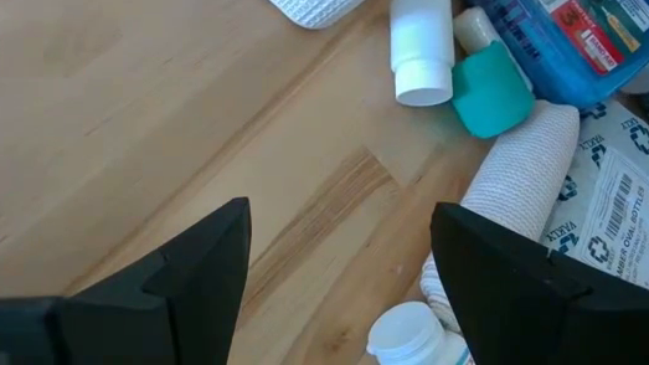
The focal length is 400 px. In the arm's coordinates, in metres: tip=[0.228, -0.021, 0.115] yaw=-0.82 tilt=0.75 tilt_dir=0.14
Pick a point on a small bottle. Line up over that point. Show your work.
Small bottle: pixel (410, 340)
Going straight down, the gripper lands at: (214, 232)
Offset right in the image ≈ 0.102 m
Offset up in the image ≈ -0.058 m
Image right, in the arm's axes = (cos(yaw), sin(yaw)) = (cos(-0.82), sin(-0.82)) = (0.682, -0.731)
Image up, in the arm's axes = (-sin(yaw), cos(yaw)) = (0.731, 0.682)
Move = offset right × image right + offset up × image up = 0.102 × (0.682, -0.731) + (-0.058) × (0.731, 0.682) = (0.027, -0.114) m
New position = tip + move = (0.228, -0.021) + (0.027, -0.114) = (0.255, -0.135) m
Distance to move = √(0.027² + (-0.114)²) = 0.117 m
Lined up already (within 0.02 m)? 0.117 ≥ 0.02, so no
